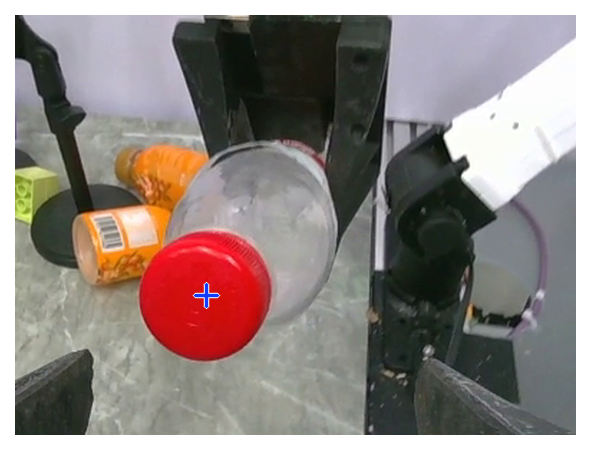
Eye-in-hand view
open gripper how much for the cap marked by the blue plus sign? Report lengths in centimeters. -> 3.0 cm
